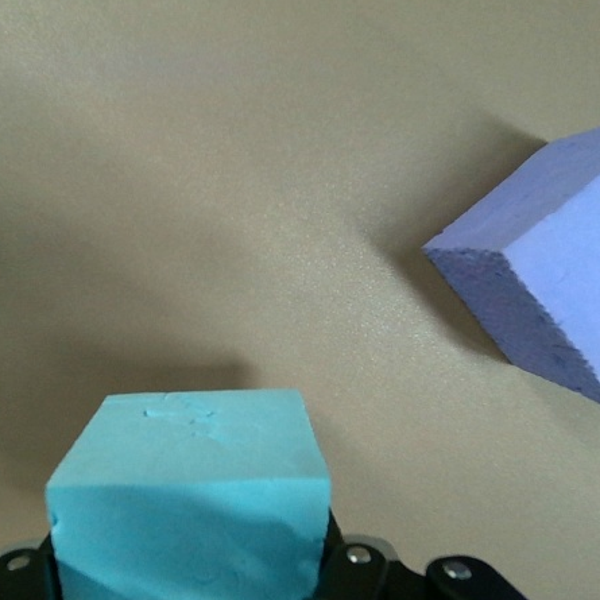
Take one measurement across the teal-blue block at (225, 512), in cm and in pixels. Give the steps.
Physical span ≈ 5.9 cm
Opposite edges: (49, 512), (328, 512)
Span in the image = 328 - 49 = 279 px
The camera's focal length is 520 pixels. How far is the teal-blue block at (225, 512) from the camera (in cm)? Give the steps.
Distance = focal length · physical span / span in the image = 520 · 5.9 / 279 = 11.0 cm
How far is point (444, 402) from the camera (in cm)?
20.1
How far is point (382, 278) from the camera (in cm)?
19.4
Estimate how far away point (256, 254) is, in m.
0.191
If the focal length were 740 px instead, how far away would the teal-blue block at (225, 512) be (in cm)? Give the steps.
Distance = focal length · physical span / span in the image = 740 · 5.9 / 279 = 15.6 cm
